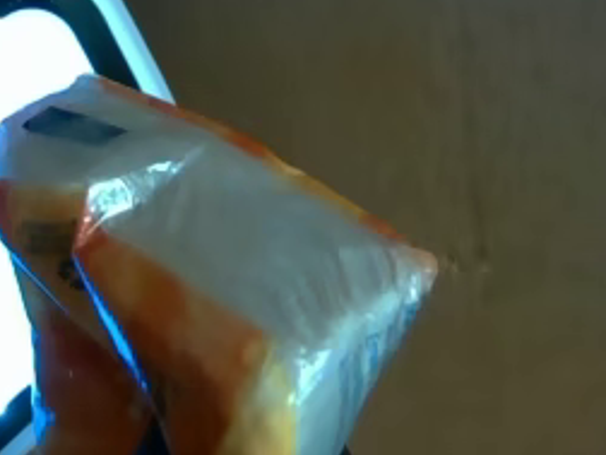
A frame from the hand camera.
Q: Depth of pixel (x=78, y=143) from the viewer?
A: 8.6 centimetres
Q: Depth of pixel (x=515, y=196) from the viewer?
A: 22.9 centimetres
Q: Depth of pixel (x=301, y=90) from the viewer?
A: 23.2 centimetres
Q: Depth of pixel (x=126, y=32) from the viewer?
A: 14.7 centimetres
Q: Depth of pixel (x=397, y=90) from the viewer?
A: 22.1 centimetres
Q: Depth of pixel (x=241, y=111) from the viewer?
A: 24.1 centimetres
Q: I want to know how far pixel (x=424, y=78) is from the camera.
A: 21.6 centimetres
